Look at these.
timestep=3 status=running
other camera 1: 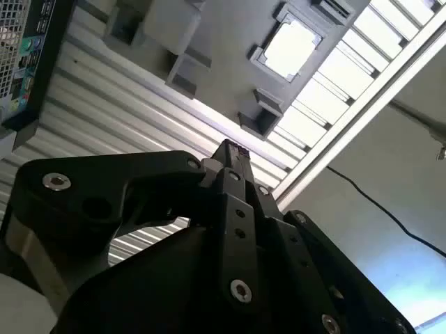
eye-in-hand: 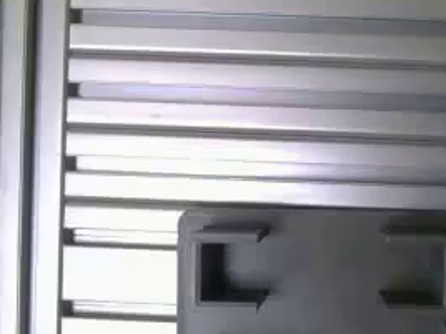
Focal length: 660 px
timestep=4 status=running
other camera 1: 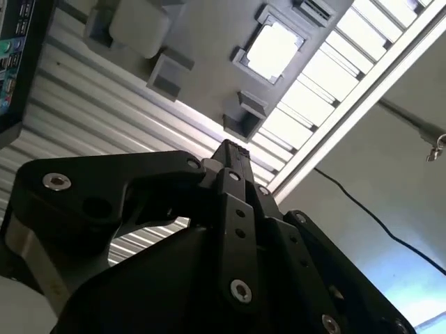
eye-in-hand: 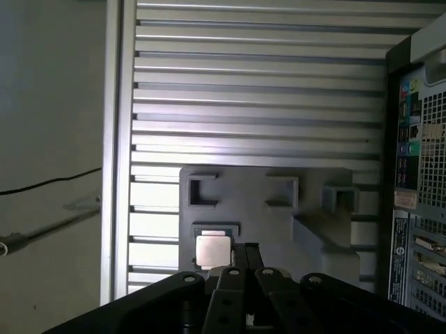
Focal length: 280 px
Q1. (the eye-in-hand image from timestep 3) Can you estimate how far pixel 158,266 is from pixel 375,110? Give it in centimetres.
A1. 14.4 cm.

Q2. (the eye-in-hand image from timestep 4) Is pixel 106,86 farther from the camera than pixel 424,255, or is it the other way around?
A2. Pixel 106,86.

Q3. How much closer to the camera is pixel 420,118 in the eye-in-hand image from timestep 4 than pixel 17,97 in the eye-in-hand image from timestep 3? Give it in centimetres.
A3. 8.3 cm.

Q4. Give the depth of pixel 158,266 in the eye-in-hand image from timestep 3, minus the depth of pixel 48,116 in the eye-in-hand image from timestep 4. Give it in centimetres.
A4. -82.1 cm.

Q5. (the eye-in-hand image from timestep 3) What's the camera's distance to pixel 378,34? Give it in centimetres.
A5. 34.5 cm.

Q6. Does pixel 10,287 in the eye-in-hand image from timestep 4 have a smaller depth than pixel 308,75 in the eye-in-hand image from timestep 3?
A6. No.

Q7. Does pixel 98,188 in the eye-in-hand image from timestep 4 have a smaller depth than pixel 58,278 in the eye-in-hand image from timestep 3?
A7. No.

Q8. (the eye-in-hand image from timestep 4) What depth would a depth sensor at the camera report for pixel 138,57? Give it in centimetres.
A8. 34.8 cm.

